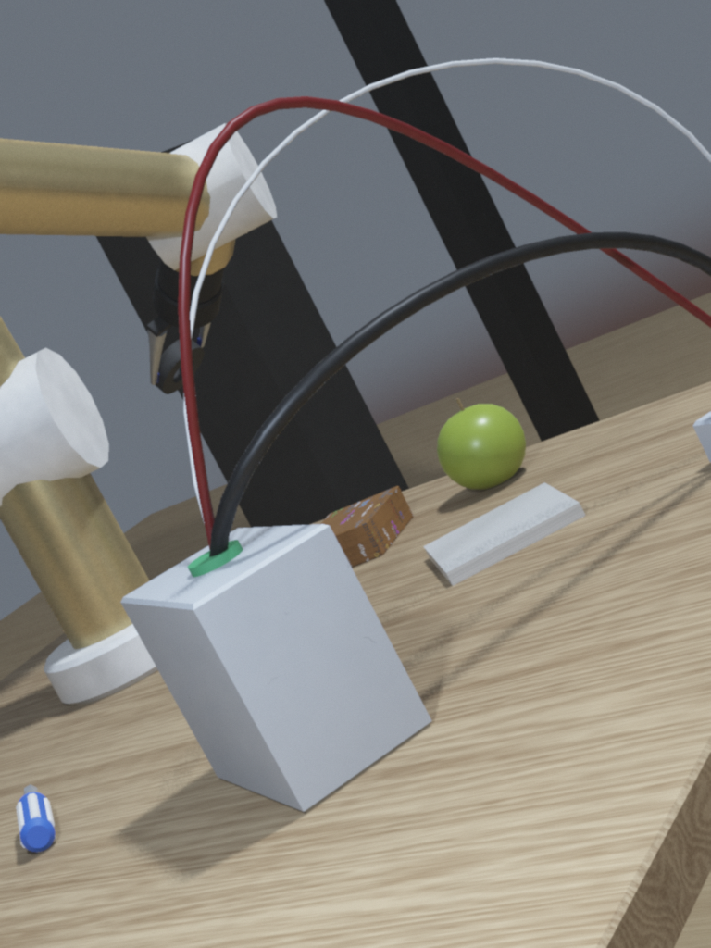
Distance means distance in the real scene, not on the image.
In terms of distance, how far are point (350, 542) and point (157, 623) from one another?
1.243 feet

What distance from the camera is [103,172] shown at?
124.3cm

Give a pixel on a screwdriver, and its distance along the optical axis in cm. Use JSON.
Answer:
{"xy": [35, 820], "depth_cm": 82.8}

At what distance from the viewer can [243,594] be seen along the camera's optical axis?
2.245 feet

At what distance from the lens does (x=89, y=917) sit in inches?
27.67

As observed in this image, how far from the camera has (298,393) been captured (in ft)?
2.32

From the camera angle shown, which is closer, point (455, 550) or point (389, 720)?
point (389, 720)

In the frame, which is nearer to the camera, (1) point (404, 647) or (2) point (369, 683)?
(2) point (369, 683)

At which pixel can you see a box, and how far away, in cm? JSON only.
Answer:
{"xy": [370, 525], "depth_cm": 110.1}

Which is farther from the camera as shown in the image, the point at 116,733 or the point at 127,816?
the point at 116,733

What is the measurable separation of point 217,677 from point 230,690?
11 mm

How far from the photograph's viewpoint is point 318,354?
3900mm

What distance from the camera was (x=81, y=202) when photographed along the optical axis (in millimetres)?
1225

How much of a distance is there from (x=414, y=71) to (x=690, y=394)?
36.0cm

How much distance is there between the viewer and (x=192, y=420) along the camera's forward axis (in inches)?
27.97

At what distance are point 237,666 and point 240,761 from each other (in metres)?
0.08

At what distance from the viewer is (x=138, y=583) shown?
113.8cm

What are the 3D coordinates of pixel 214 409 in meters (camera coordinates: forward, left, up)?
(3.856, 0.363, 0.165)

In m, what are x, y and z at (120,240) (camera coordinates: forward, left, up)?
(3.784, 0.592, 0.590)
